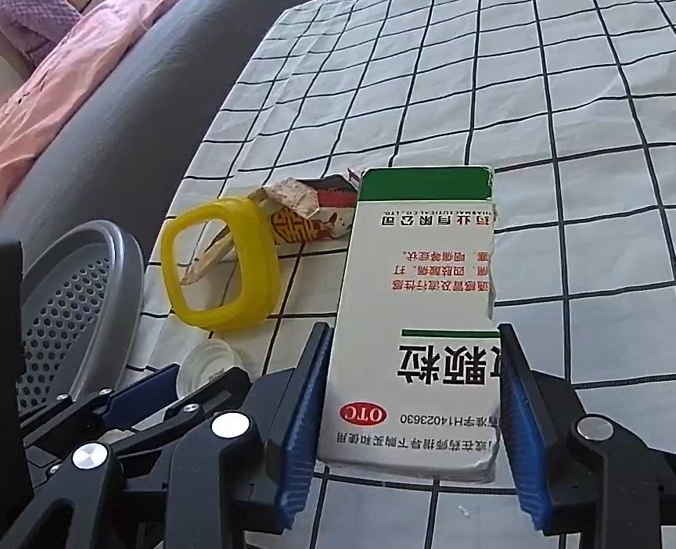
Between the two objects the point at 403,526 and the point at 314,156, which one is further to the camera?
the point at 314,156

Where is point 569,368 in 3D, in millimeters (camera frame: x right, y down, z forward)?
(84, 37, 162)

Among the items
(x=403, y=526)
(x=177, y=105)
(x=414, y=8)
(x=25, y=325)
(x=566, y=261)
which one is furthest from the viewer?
(x=177, y=105)

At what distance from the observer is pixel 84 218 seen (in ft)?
1.714

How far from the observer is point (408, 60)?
0.338 metres

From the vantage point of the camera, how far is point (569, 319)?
0.172 meters

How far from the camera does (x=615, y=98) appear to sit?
0.705ft

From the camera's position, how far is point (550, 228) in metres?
0.199

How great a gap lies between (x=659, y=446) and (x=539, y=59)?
24.2 centimetres

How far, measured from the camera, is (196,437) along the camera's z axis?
0.263 feet

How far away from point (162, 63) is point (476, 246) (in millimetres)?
700

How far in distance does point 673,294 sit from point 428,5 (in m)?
0.347

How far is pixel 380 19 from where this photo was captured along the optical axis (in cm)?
40.7

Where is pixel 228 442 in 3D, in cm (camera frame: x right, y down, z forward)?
(-2.0, 2.9, 7.9)

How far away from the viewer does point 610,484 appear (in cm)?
6.1

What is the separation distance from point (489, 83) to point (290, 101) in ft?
0.555

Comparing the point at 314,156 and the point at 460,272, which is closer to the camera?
the point at 460,272

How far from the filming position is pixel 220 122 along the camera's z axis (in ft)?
1.292

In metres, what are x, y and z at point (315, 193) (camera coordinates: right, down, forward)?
(-0.011, -0.040, 0.239)

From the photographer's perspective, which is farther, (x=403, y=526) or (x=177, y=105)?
(x=177, y=105)

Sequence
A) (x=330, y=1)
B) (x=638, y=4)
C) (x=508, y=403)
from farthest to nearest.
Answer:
(x=330, y=1)
(x=638, y=4)
(x=508, y=403)

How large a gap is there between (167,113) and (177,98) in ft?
0.114
